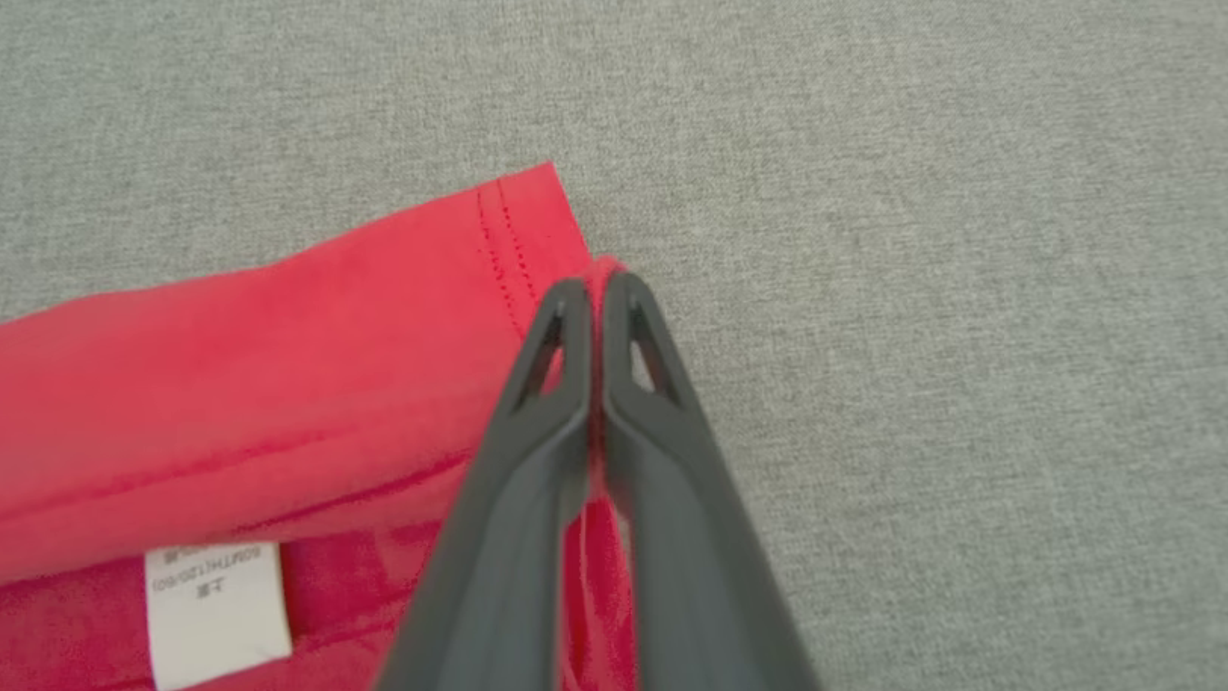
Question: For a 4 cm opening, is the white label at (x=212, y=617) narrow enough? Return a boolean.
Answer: true

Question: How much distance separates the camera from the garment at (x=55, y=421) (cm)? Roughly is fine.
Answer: about 16 cm

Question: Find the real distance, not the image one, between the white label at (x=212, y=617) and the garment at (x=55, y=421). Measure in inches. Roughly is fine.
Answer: about 2 in

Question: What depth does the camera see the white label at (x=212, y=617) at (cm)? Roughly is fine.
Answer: about 15 cm

